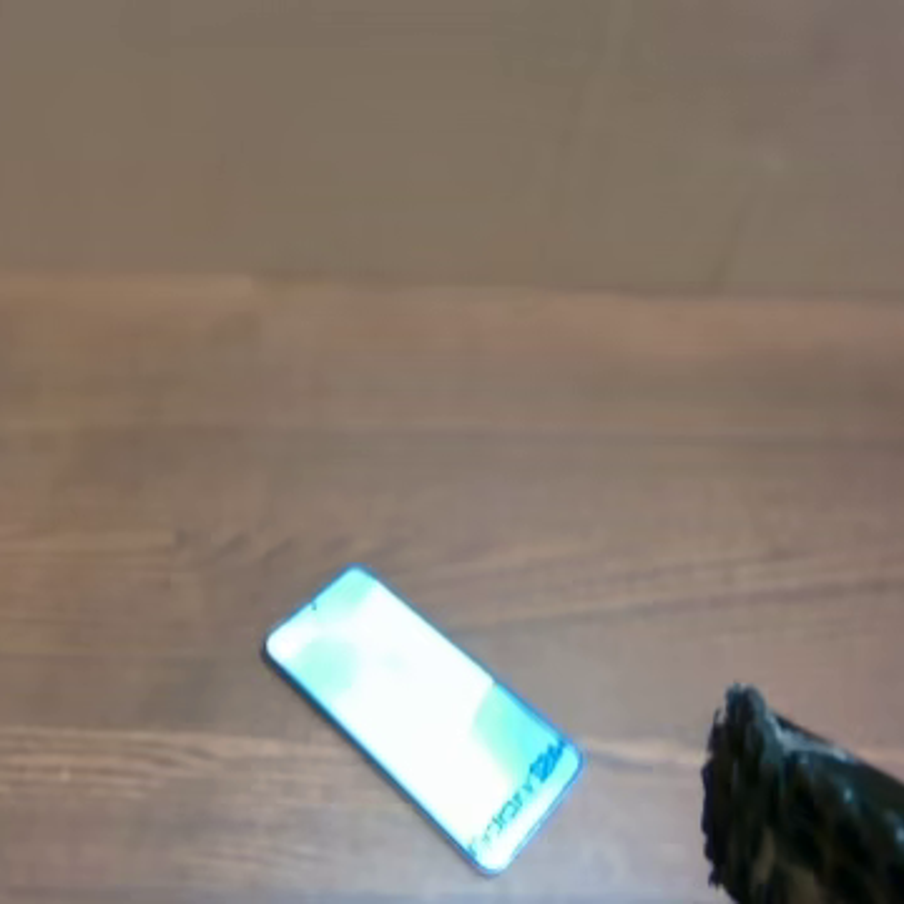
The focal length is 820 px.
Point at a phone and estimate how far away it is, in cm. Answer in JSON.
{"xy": [473, 754], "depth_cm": 39.4}
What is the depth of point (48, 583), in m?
0.46
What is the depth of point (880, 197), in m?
0.60
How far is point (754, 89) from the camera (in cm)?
54.3
